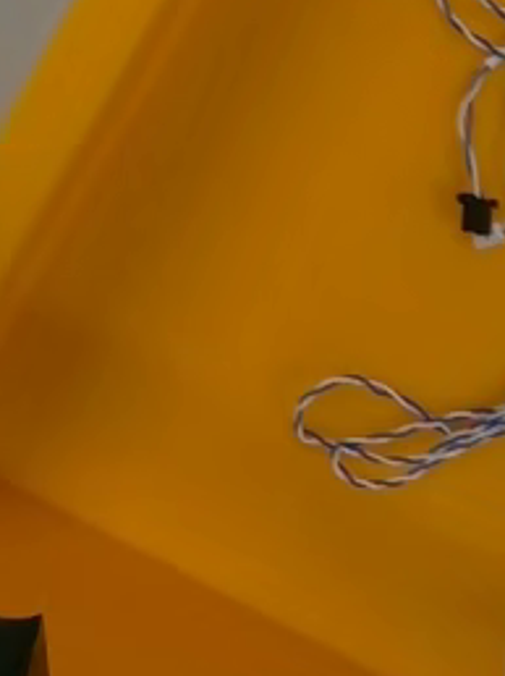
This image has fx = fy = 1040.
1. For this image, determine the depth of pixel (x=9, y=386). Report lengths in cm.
approx. 29.6 cm
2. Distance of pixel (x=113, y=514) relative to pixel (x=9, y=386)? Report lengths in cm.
approx. 4.7 cm
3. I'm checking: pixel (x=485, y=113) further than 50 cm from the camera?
no
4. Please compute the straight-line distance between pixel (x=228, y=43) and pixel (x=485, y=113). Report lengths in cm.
approx. 7.3 cm
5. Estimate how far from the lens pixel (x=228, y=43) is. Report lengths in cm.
approx. 27.0 cm
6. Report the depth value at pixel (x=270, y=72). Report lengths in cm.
approx. 27.3 cm
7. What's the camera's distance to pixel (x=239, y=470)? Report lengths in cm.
approx. 30.5 cm
